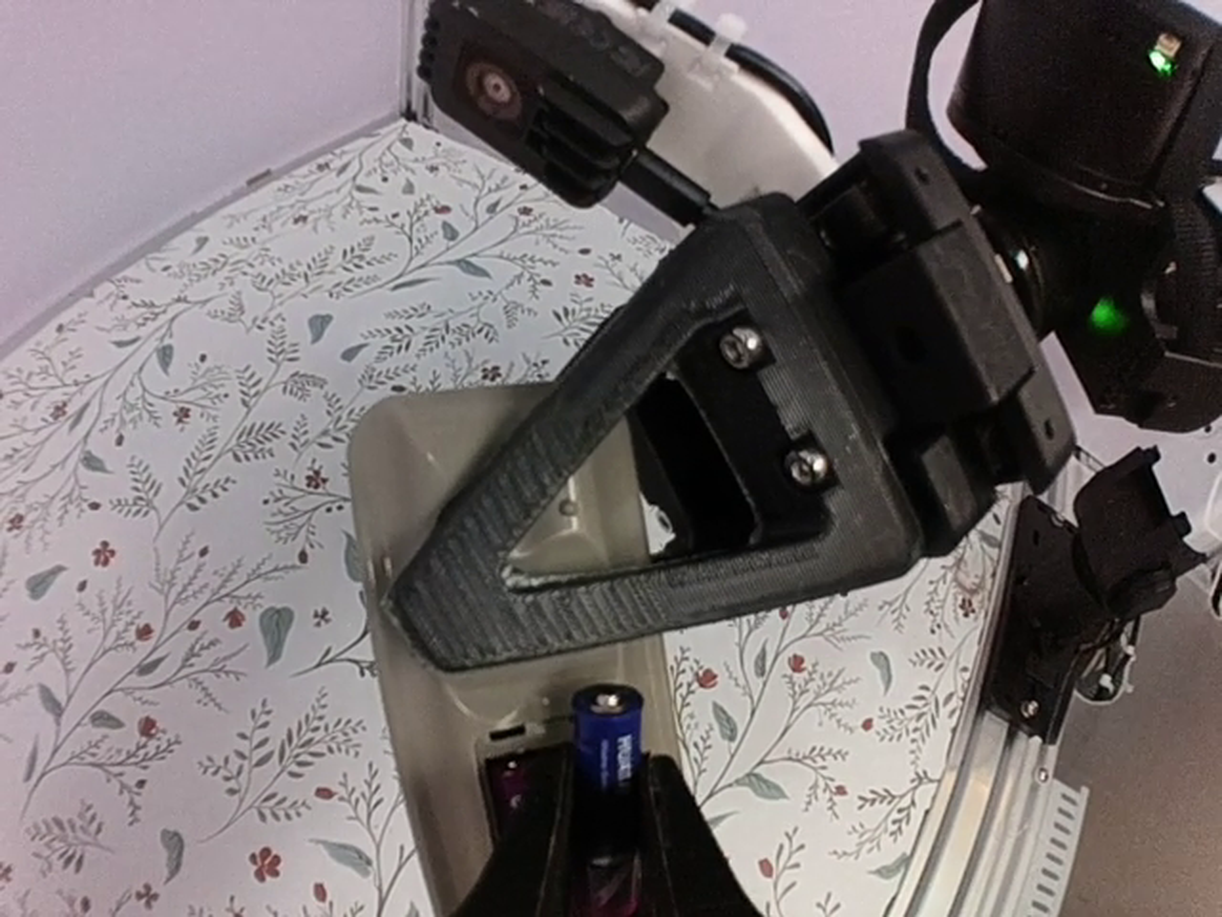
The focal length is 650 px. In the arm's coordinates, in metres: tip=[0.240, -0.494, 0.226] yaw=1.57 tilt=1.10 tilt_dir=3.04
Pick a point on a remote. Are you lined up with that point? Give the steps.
Remote: at (413, 478)
Where the gripper would land if lowered straight down: (607, 786)
Error right in the picture ≈ -0.034 m
Error up in the picture ≈ 0.040 m
Picture right, in the arm's axes = (cos(yaw), sin(yaw)) = (cos(1.57), sin(1.57)) = (0.001, 1.000)
Picture up, in the arm's axes = (-sin(yaw), cos(yaw)) = (-1.000, 0.001)
Move = error right × picture right + error up × picture up = -0.034 × (0.001, 1.000) + 0.040 × (-1.000, 0.001) = (-0.040, -0.034) m
New position = tip + move = (0.240, -0.494) + (-0.040, -0.034) = (0.200, -0.528) m
Distance to move = √((-0.040)² + (-0.034)²) = 0.052 m
Lined up (within 0.02 m)? 0.052 ≥ 0.02, so no
